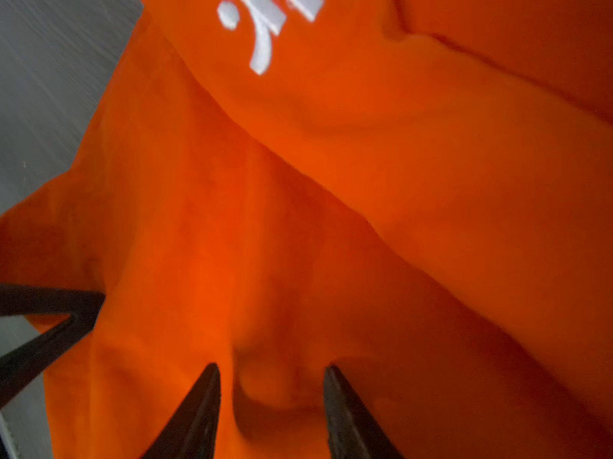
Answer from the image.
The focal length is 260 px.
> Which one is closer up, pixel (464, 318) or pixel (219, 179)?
Pixel (464, 318)
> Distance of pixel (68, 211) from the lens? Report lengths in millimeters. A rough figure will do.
Approx. 133 mm
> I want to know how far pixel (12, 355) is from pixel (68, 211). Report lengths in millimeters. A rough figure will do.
Approx. 73 mm
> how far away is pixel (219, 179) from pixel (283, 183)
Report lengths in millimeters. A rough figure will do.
Approx. 31 mm
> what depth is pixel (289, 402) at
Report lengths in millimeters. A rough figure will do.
Approx. 98 mm
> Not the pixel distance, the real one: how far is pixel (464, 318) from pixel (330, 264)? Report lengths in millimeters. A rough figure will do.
Approx. 43 mm
